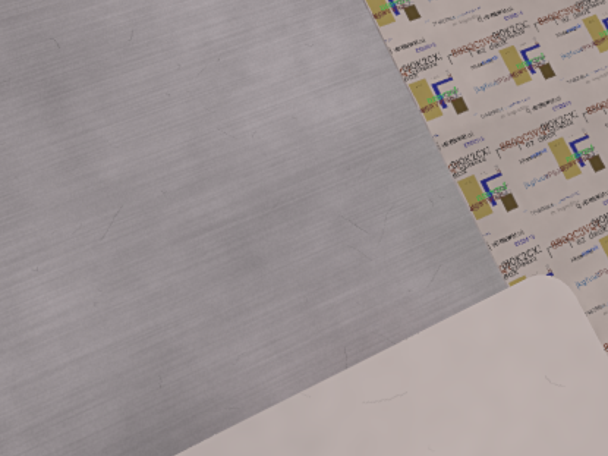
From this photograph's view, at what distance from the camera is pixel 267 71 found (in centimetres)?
32.1

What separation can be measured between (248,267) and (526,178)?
1.164 m

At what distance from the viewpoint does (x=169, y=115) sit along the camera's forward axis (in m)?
0.309

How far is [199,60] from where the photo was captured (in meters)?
0.317

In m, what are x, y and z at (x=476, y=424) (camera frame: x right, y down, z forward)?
(0.069, 0.079, 0.298)

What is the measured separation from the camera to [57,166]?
296 millimetres

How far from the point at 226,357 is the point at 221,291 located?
2.6 cm

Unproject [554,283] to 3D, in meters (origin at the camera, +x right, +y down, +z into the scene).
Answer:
(0.108, 0.024, 0.318)

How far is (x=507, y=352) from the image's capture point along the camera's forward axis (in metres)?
0.307

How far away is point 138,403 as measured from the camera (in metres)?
0.280

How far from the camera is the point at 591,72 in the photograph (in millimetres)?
1451

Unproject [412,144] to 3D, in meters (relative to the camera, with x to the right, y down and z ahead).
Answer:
(0.047, -0.036, 0.323)

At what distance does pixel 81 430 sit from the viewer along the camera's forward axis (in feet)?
0.901

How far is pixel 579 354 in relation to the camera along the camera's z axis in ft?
1.024
